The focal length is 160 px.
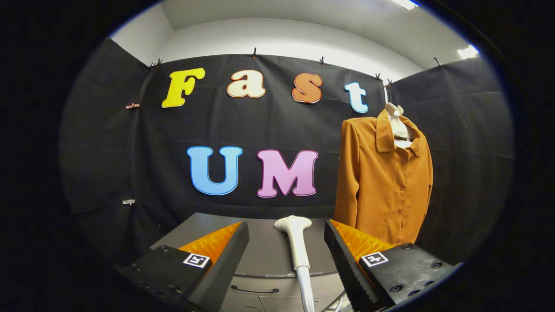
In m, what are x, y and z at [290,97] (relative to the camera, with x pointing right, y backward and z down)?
(0.076, -0.925, -0.419)

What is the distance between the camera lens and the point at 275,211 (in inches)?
34.72

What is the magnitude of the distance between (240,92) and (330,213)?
1052 millimetres

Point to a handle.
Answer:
(254,291)

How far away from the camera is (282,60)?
0.915 metres

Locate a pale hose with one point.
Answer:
[307,294]

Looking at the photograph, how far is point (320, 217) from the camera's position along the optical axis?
925 mm

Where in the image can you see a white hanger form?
[396, 117]

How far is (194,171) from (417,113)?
1587mm

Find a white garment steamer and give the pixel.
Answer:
(295, 239)

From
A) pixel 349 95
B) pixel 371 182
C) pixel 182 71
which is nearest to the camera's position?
pixel 371 182

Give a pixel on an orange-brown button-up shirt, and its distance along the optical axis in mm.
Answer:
(385, 184), 371 mm

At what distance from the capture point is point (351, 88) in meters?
1.017

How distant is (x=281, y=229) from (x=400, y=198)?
39.2 cm

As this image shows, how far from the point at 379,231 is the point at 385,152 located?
27.9 cm

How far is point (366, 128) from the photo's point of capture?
0.401 metres

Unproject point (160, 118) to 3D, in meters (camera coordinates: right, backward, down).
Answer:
(-0.744, -0.771, -0.268)

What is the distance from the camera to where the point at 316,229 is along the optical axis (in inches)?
16.96

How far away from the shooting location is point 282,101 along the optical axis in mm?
914

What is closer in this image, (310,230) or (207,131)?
(310,230)

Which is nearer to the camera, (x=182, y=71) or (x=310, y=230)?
(x=310, y=230)

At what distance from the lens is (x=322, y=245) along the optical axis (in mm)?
331
